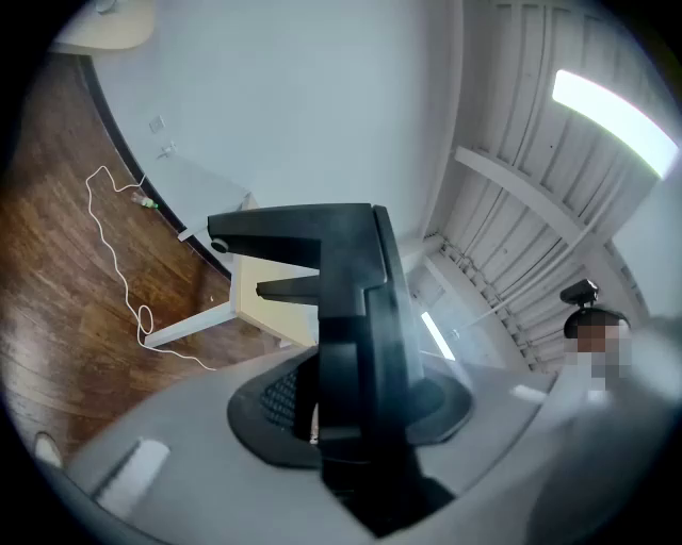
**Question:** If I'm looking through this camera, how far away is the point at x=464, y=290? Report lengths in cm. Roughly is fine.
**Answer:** Depth: 189 centimetres.

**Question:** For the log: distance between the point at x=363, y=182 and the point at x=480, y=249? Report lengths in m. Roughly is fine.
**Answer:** Around 1.67 metres.

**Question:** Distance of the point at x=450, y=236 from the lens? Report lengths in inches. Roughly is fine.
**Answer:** About 82 inches from the camera.

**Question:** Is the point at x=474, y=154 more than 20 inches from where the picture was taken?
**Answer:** yes

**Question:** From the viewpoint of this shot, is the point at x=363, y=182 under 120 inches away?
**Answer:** yes

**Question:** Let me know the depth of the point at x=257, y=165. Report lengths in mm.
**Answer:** Its depth is about 855 millimetres.

